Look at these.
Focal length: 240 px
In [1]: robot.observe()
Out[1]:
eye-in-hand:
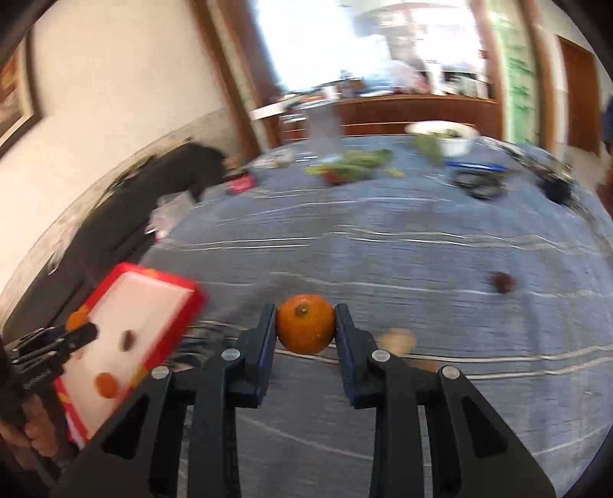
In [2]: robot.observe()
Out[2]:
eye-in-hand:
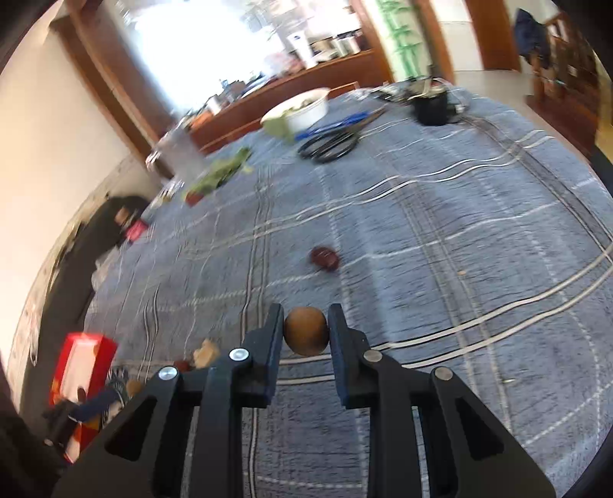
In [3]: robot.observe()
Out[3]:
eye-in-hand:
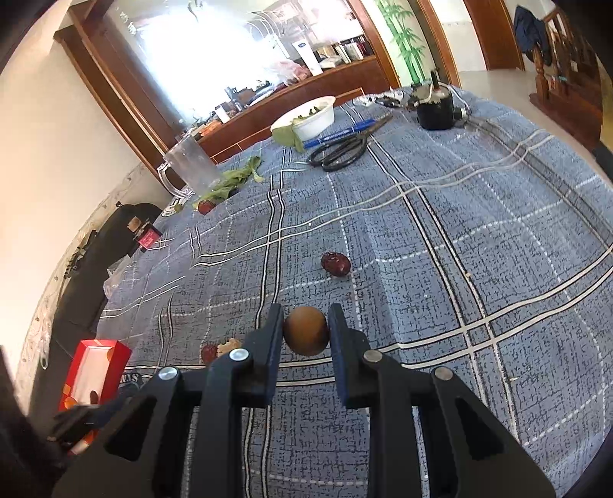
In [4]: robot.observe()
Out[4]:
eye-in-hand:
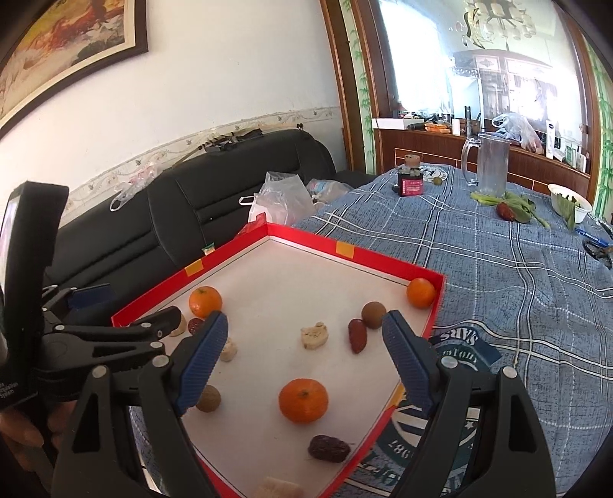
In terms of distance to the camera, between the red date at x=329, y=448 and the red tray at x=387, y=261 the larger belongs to the red tray.
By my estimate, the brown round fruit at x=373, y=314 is 0.193 meters from the camera.
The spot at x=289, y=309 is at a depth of 0.229 meters.
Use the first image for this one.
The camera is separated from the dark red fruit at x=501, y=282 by 0.159 meters.
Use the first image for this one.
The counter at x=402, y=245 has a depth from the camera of 0.250 meters.
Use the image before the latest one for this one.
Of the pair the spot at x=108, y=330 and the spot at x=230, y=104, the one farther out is the spot at x=230, y=104.
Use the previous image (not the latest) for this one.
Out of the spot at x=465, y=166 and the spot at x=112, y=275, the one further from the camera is the spot at x=112, y=275.
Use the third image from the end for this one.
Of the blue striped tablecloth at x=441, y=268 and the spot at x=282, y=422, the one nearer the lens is the spot at x=282, y=422.
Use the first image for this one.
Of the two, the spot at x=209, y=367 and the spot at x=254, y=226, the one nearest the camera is the spot at x=209, y=367.
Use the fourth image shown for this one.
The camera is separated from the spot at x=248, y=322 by 0.218 meters.
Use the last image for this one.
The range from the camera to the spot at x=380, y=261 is 0.254 meters.
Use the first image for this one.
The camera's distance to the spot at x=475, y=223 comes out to 0.238 meters.
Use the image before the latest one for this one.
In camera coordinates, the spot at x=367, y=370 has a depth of 0.070 meters.
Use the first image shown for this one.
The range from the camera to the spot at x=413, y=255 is 0.234 meters.
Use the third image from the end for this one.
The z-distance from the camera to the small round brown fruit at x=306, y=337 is 0.105 meters.
